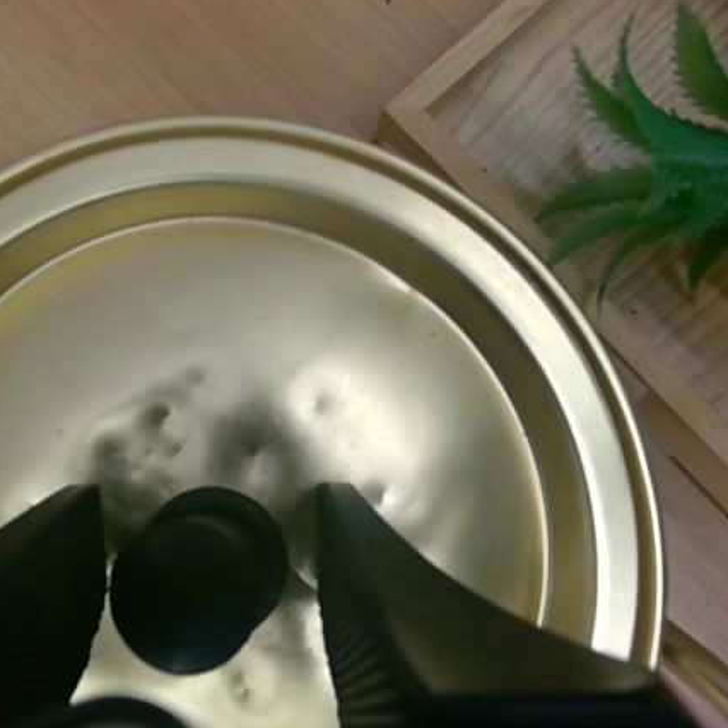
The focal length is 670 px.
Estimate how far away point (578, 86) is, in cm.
19.6
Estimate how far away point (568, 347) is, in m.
0.129
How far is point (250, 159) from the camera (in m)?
0.132
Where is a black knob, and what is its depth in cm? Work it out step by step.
Location: (199, 576)
Edge pixels: (131, 648), (267, 512)
Apparent size = sqrt((267 - 131)**2 + (648 - 512)**2) = 192 px
Real size ~ 3.4 cm
Depth = focal length * real size / apparent size = 670 * 3.4 / 192 = 11.9 cm
